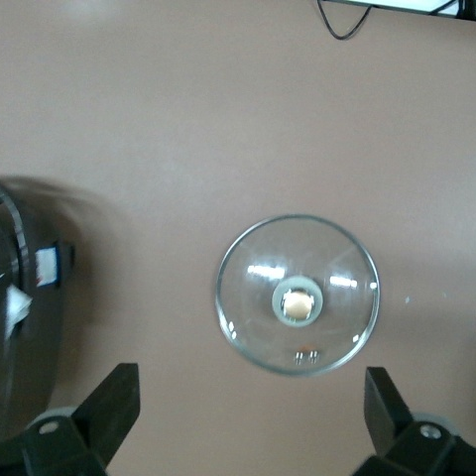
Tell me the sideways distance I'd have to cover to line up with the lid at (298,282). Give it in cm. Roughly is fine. Right by 4 cm.
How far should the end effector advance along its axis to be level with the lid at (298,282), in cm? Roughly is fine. 37 cm.
